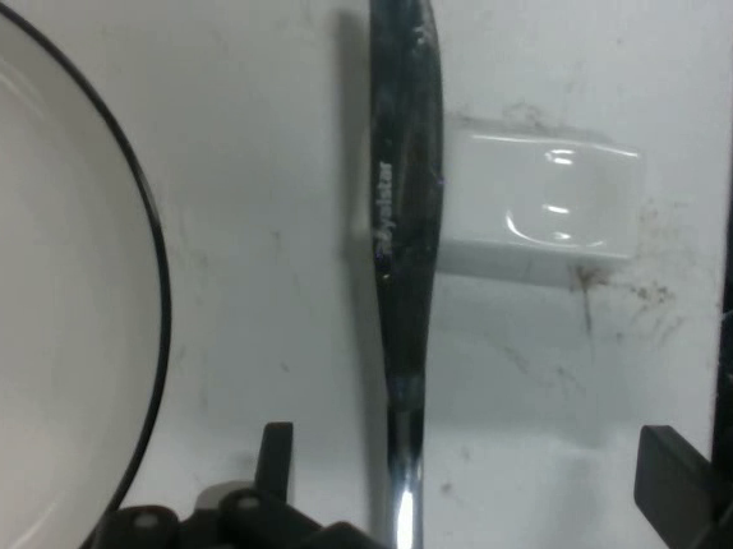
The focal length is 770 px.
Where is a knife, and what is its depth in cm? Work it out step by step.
Pixel: (406, 255)
Edge pixels: (376, 282), (433, 281)
Size in pixels = √((433 - 376)² + (282 - 281)²) = 57 px
Physical size ≈ 1.6 cm
Distance = focal length × physical size / size in pixels = 770 × 1.6 / 57 = 21.6 cm
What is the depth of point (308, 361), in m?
0.22
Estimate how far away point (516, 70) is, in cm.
22.8
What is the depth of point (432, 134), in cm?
20.8
